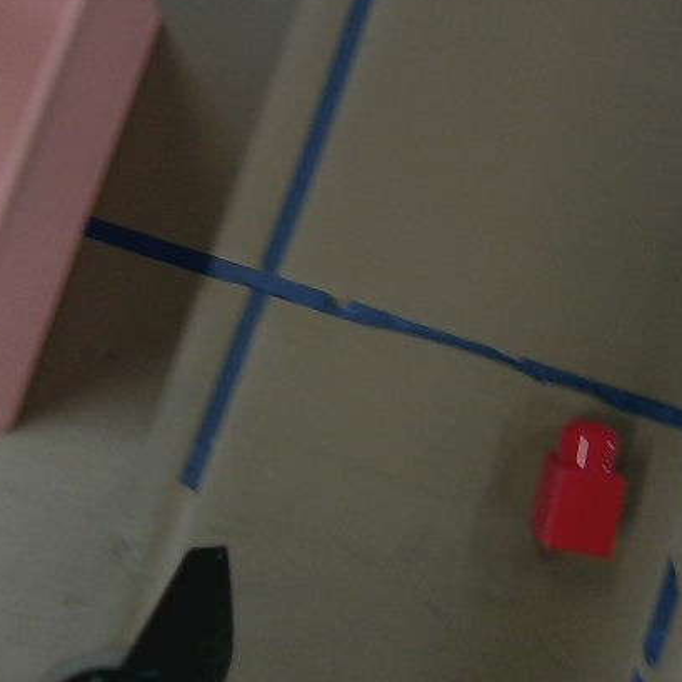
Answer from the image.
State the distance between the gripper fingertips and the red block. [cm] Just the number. 20.6
